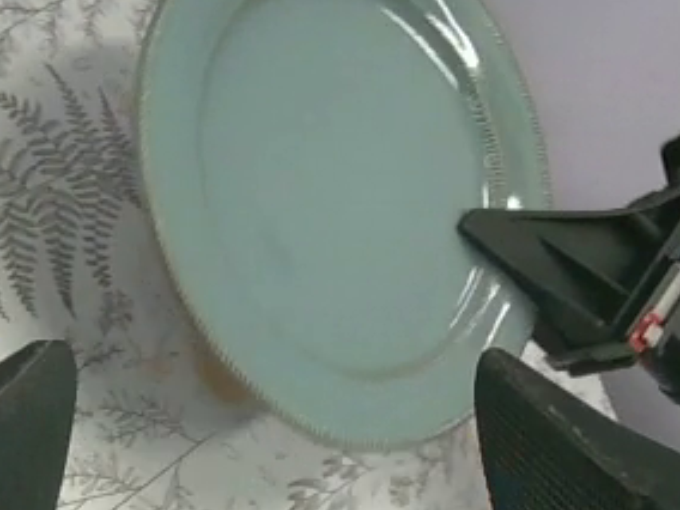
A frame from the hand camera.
Pixel 166,389 is how far from the camera? Answer: 15.4 inches
Checking: how far is pixel 633,405 from pixel 583,283? Answer: 14.5 inches
Could you estimate how far pixel 583,283 is from the camera? Answer: 17.1 inches
Report the depth value at pixel 80,46. Answer: 16.2 inches
Is pixel 633,405 nearer to the point the photo was taken from than pixel 575,334? True or false? Answer: False
